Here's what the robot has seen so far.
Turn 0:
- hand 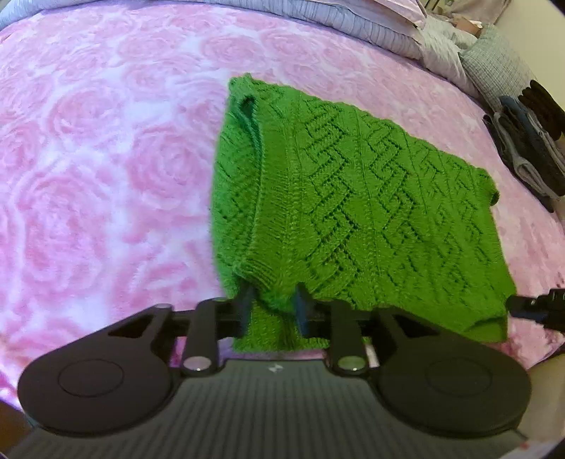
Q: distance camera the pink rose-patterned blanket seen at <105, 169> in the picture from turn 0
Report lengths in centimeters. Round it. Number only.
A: 20
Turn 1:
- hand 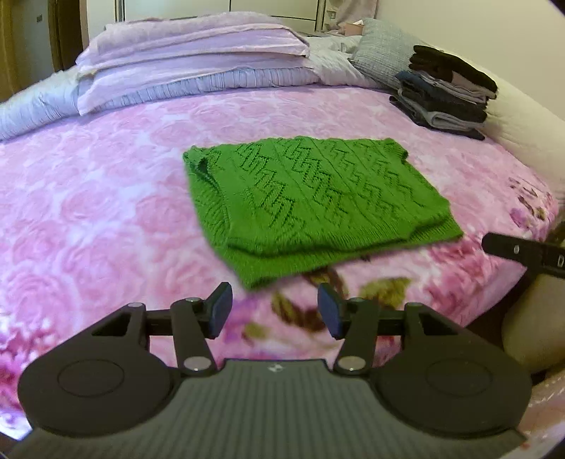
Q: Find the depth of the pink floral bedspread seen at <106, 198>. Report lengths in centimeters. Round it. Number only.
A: 35
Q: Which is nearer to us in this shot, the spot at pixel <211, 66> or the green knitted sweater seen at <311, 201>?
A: green knitted sweater seen at <311, 201>
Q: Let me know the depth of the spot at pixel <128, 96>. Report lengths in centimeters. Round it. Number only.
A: 62
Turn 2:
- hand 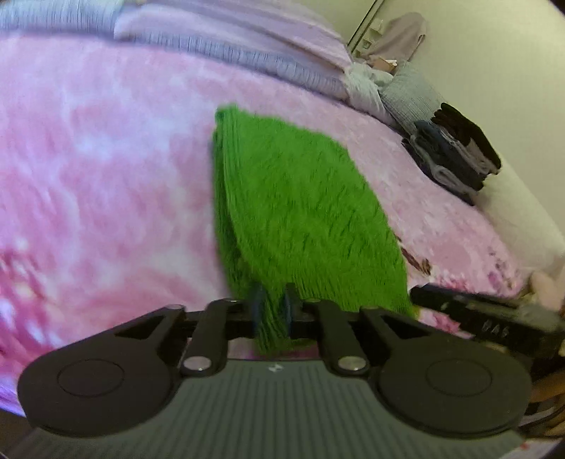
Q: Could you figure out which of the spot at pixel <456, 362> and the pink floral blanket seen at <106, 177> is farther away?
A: pink floral blanket seen at <106, 177>
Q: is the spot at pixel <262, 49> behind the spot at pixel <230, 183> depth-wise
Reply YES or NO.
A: YES
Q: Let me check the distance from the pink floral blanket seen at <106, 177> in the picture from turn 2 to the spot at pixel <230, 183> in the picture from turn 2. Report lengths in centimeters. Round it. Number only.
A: 12
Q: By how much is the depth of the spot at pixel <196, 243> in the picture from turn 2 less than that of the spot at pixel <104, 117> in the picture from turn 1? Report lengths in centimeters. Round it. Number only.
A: 39
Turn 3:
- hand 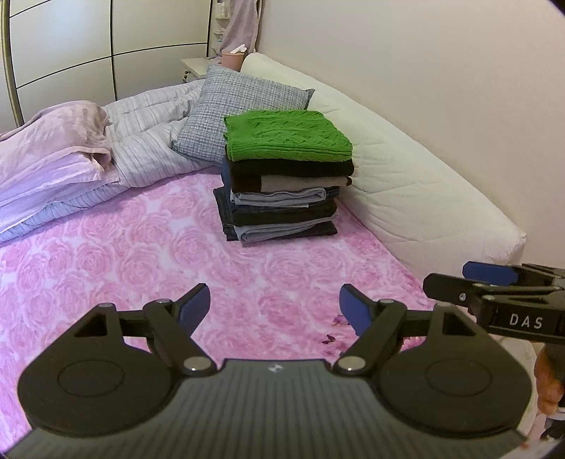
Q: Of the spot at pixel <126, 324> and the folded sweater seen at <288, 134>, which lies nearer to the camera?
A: spot at pixel <126, 324>
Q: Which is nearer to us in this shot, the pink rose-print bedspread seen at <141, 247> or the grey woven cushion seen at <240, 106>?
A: pink rose-print bedspread
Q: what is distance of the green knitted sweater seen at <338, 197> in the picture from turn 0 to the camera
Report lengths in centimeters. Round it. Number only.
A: 19
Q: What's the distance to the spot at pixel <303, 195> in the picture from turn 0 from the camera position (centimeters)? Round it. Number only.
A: 18
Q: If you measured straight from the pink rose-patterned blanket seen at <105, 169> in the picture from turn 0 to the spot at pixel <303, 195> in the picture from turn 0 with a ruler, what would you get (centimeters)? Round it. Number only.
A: 18
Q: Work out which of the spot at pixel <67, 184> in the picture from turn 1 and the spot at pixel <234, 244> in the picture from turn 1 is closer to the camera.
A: spot at pixel <234, 244> in the picture from turn 1
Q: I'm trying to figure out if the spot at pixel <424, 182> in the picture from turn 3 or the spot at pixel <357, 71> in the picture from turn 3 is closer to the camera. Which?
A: spot at pixel <424, 182> in the picture from turn 3
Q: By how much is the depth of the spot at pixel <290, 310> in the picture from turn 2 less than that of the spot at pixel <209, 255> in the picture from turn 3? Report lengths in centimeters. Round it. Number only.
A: 57
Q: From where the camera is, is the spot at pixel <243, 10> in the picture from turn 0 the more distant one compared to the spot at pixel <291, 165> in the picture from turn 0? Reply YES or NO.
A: YES
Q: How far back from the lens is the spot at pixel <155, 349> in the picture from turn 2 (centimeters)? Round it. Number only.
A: 6
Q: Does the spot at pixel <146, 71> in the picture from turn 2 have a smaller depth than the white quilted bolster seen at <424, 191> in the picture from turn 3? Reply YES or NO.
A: YES
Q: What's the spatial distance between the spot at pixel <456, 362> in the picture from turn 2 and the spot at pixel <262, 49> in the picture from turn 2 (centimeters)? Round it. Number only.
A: 82
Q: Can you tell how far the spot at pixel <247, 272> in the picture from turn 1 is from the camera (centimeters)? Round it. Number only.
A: 26
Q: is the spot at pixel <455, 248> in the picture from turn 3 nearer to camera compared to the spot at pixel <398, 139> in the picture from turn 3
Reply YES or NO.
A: YES
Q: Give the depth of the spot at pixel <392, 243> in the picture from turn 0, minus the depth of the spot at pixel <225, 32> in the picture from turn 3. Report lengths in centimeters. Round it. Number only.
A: -129
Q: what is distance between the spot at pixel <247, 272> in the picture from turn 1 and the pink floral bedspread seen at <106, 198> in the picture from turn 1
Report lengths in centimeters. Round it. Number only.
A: 27
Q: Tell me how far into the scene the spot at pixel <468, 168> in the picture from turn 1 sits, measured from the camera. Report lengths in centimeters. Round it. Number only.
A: 53
